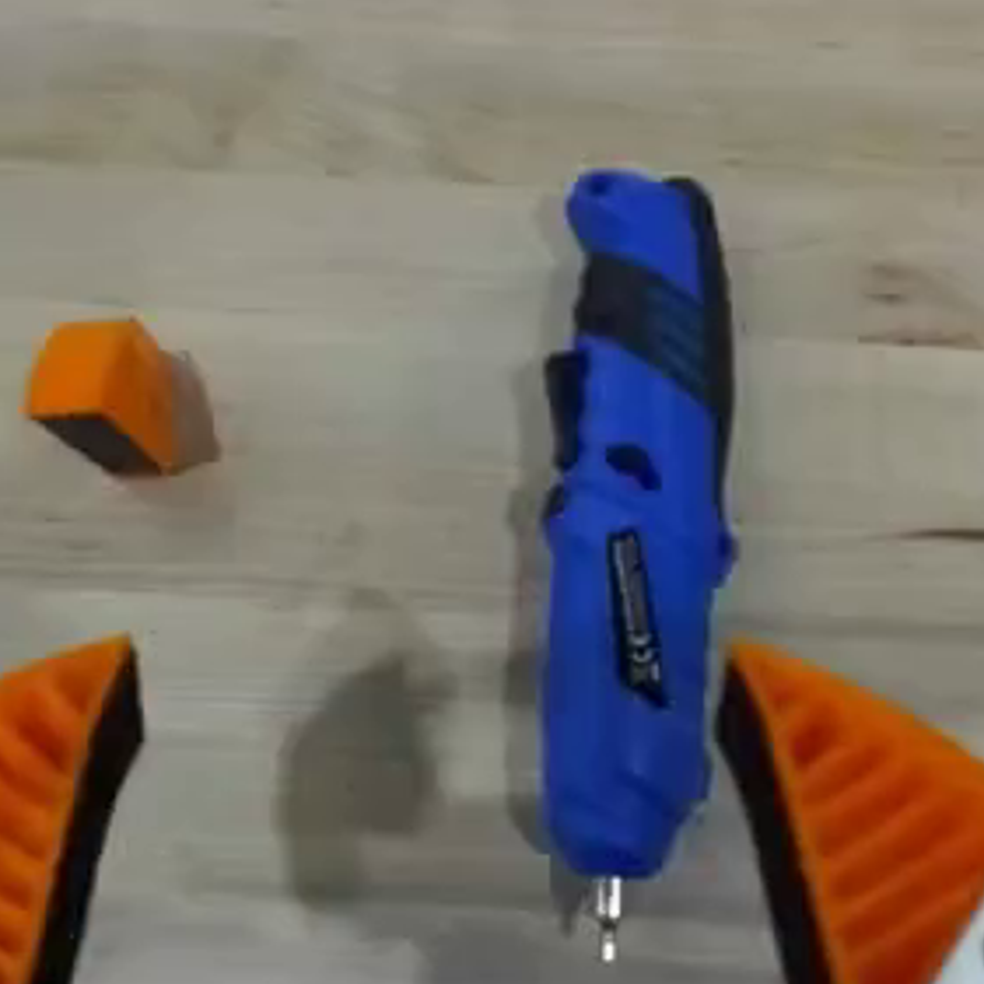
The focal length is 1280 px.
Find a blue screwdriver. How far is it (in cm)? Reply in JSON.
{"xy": [642, 372], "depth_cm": 36.1}
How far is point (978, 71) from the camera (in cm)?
40.4
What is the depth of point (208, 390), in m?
0.403
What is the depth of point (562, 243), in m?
0.404
